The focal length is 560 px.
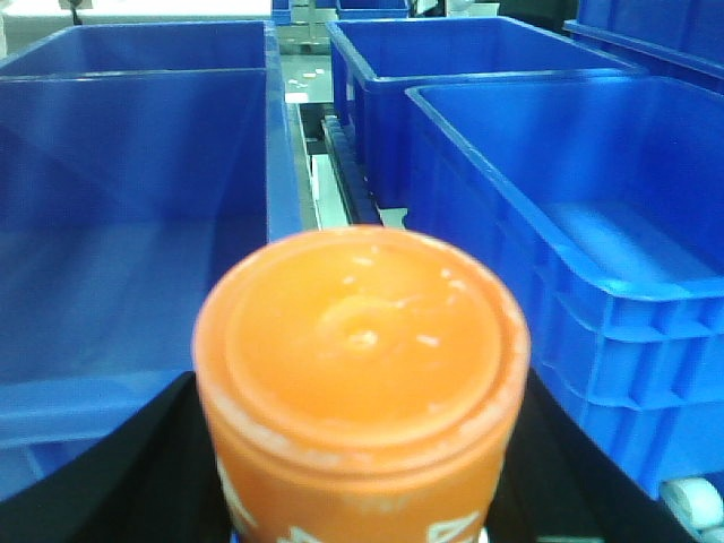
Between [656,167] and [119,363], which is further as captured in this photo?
[656,167]

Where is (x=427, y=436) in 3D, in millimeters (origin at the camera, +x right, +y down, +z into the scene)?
(11, 24, 72)

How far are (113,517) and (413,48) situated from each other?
1023mm

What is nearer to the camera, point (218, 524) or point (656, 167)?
point (218, 524)

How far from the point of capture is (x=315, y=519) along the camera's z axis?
0.07m

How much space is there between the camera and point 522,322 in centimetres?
8.5

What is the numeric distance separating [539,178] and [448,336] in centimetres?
66.3

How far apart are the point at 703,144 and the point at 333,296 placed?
0.65m

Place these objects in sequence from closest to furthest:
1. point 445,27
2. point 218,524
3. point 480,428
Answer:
point 480,428 < point 218,524 < point 445,27

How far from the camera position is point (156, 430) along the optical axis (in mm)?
89

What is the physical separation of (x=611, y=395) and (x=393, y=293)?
26.2 centimetres

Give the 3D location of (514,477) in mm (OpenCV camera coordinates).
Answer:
(25, 34, 83)

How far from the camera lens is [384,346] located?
8.2 cm

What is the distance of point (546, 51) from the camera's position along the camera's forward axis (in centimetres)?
89.3

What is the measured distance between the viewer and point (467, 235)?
18.20 inches

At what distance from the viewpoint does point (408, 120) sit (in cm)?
65.0

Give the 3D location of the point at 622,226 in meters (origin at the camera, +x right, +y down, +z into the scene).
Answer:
(0.334, -0.025, 0.665)

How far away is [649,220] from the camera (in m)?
0.67

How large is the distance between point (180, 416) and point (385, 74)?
0.98 metres

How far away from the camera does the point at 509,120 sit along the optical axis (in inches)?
25.53

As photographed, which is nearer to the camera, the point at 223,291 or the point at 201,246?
the point at 223,291

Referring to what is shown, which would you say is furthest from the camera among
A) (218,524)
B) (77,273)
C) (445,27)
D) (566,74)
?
(445,27)

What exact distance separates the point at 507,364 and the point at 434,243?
0.088ft
